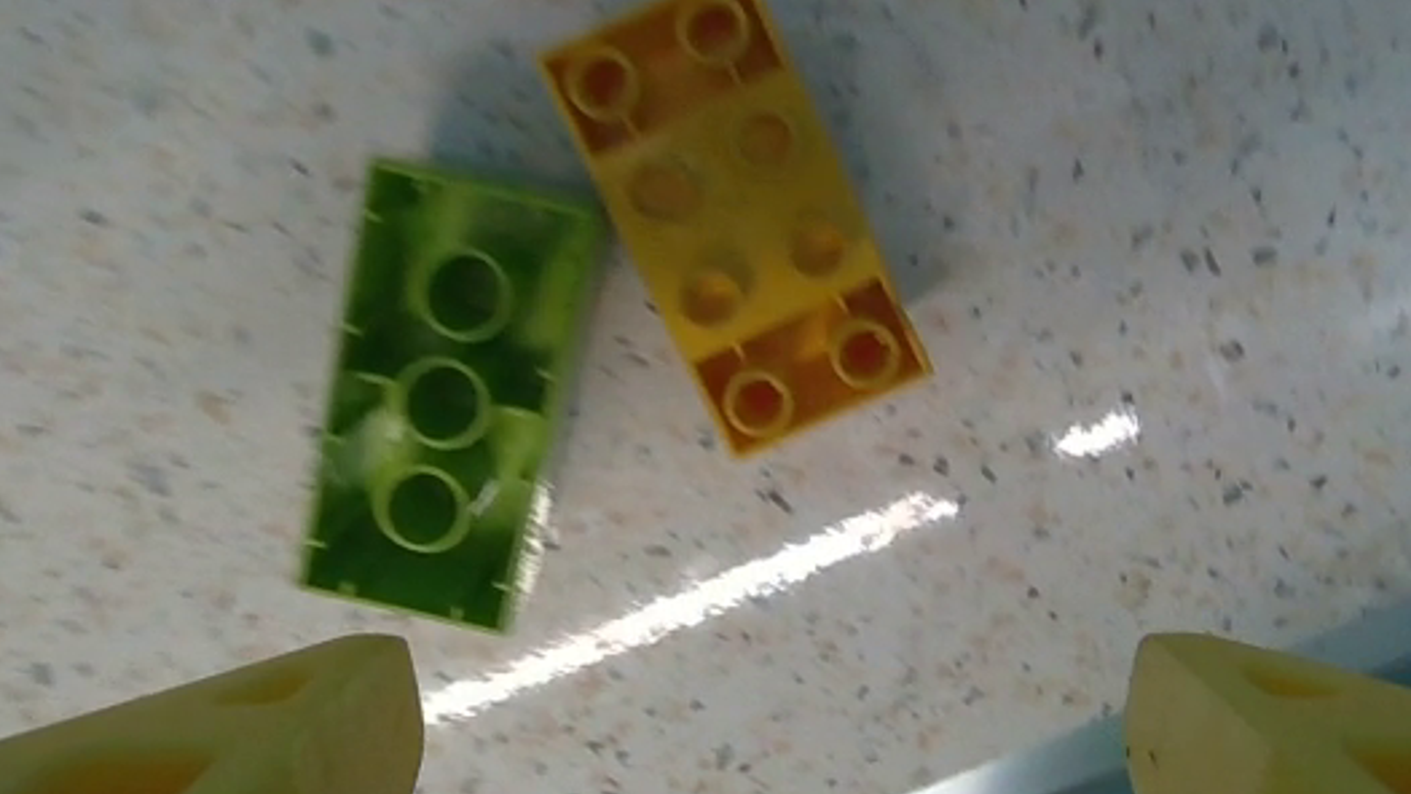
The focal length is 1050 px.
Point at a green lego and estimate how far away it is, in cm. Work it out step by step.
Location: (473, 274)
Edge pixels: (336, 370), (556, 419)
Size in pixels = √((556 − 336)² + (419 − 370)²) = 225 px
Real size ≈ 3.1 cm
Depth = focal length × real size ÷ size in pixels = 1050 × 3.1 ÷ 225 = 14.5 cm
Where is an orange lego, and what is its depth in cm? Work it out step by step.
Location: (701, 132)
Edge pixels: (639, 9), (832, 410)
Size in pixels = √((832 − 639)² + (410 − 9)²) = 445 px
Real size ≈ 6.1 cm
Depth = focal length × real size ÷ size in pixels = 1050 × 6.1 ÷ 445 = 14.4 cm
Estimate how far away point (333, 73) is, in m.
0.161
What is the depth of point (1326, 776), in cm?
6.5
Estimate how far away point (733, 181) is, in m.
0.143
